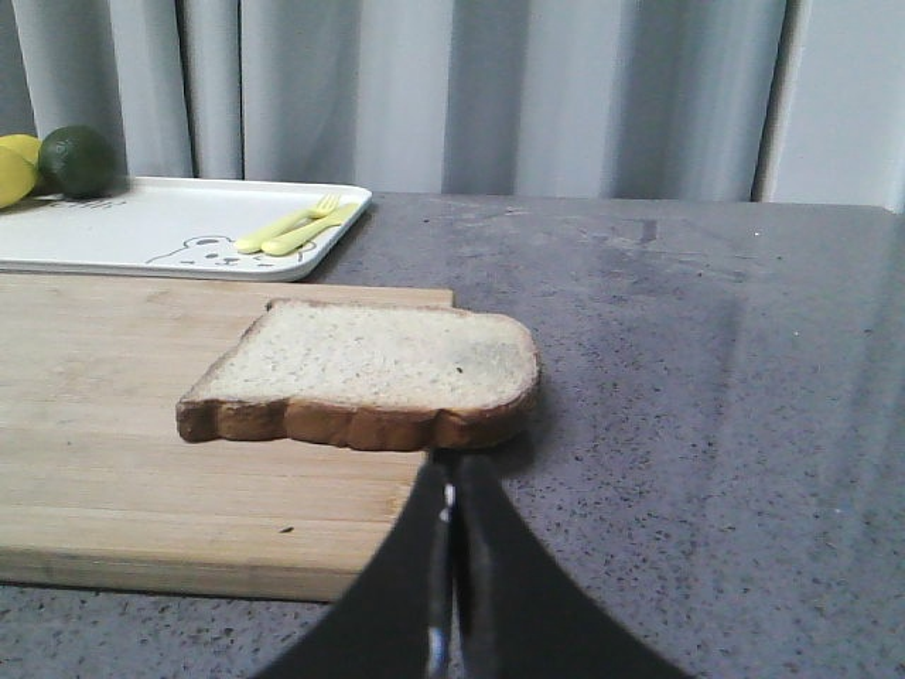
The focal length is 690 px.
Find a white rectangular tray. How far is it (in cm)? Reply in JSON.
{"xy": [167, 227], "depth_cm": 59.8}
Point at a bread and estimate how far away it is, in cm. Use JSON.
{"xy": [357, 375], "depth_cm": 29.1}
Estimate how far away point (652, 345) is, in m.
0.401
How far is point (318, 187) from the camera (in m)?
0.705
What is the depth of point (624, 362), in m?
0.379
